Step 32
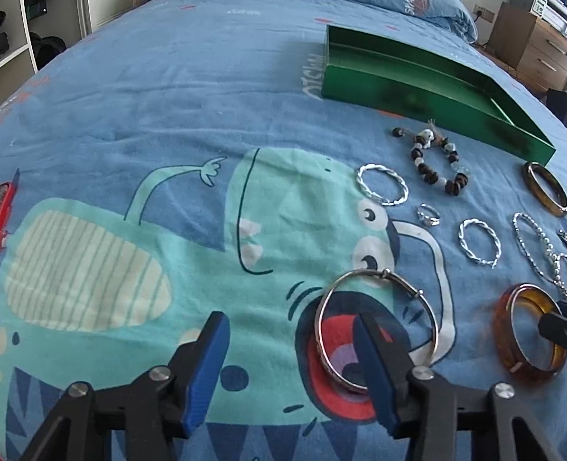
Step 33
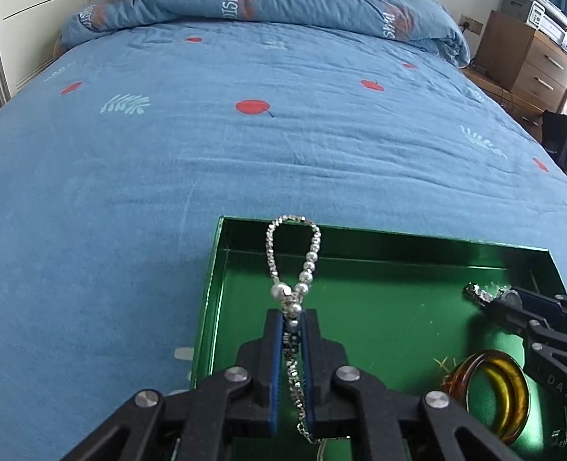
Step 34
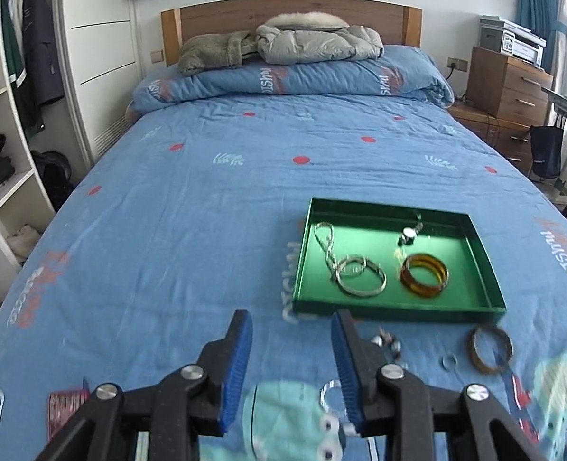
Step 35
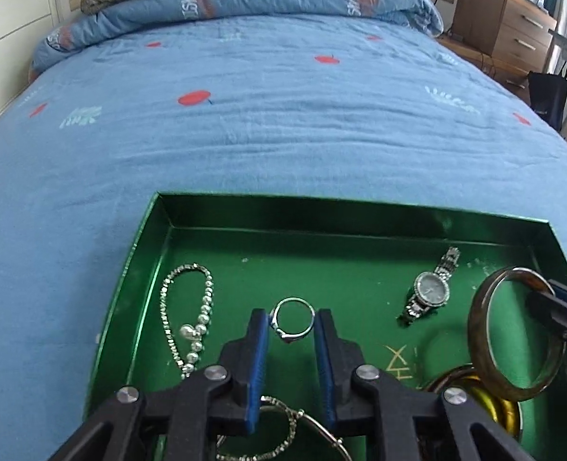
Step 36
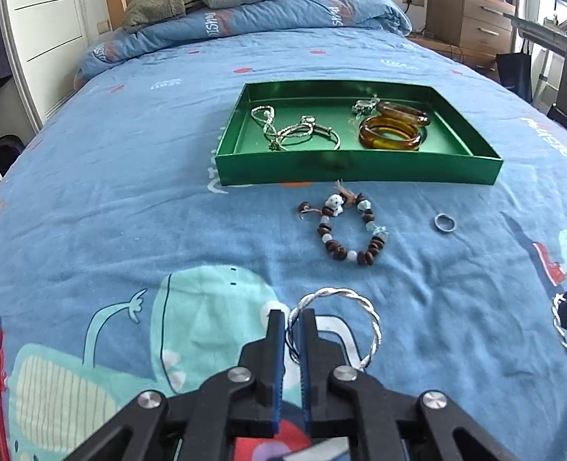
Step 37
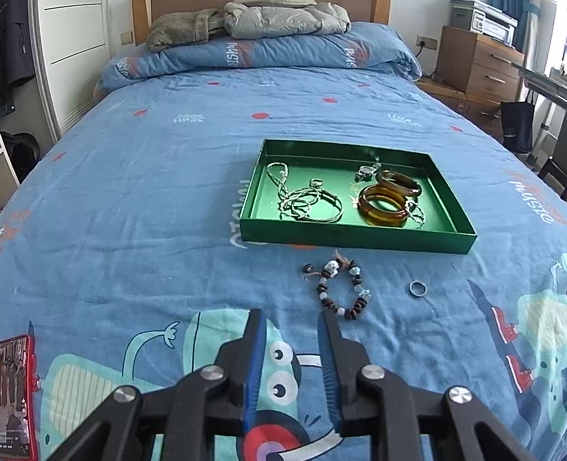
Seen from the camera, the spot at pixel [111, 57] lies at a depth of 1427 mm.
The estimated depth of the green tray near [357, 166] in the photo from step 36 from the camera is 260 mm.
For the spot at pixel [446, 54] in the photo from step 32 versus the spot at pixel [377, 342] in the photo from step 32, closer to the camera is the spot at pixel [377, 342] in the photo from step 32.
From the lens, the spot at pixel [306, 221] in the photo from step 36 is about 243 mm away.
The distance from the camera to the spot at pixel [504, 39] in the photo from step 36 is 1177 mm.
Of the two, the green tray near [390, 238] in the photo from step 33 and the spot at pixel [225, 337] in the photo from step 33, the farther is the green tray near [390, 238] in the photo from step 33.
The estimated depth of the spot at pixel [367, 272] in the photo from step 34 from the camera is 409 mm.
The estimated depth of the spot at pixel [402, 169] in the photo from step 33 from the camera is 296 mm.
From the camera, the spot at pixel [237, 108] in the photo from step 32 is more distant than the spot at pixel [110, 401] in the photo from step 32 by 172 mm.
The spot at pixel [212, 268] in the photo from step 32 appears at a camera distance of 153 mm.
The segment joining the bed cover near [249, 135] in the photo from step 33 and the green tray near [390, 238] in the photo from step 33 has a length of 188 mm.
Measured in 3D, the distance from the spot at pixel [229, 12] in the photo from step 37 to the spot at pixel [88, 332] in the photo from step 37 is 1363 mm.
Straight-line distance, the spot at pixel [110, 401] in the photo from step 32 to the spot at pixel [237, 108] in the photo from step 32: 231 mm.
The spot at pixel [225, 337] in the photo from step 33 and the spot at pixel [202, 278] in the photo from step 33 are 44 mm apart.
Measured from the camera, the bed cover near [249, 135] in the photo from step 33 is 299 mm away.
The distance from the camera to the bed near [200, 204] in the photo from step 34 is 558 mm.
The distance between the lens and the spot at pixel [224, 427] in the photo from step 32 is 107 mm.
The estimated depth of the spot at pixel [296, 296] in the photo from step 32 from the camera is 148 mm.
